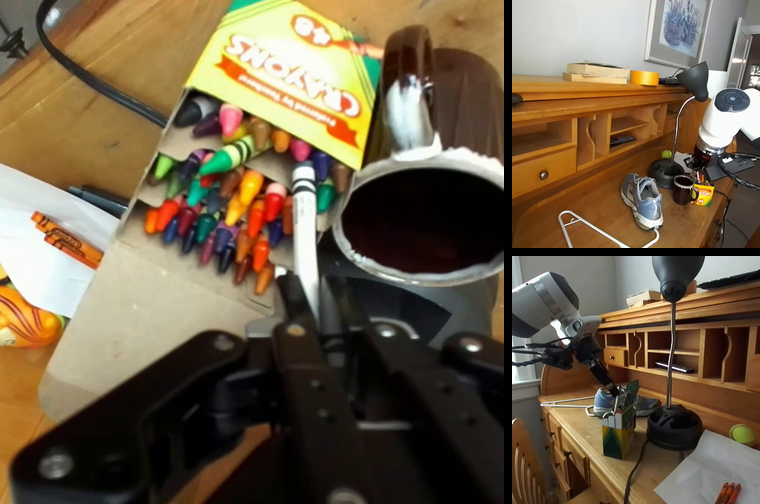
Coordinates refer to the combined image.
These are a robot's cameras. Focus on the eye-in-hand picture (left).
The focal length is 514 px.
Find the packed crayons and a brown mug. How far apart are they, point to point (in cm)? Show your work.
Packed crayons: at (247, 192), depth ≈ 19.9 cm
Brown mug: at (477, 105), depth ≈ 19.7 cm
Offset in the image plane ≈ 9.4 cm
Depth offset = 19.9 - 19.7 = 0.2 cm
Straight-line distance = √(offset in the image plane² + depth offset²) = √(9.4² + 0.2²) = 9.4 cm
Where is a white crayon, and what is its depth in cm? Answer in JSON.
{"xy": [305, 223], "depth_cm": 18.8}
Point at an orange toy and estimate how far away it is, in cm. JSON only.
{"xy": [5, 308], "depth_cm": 52.7}
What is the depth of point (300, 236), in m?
0.19
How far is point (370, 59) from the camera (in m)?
0.23
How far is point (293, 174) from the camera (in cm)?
20.0
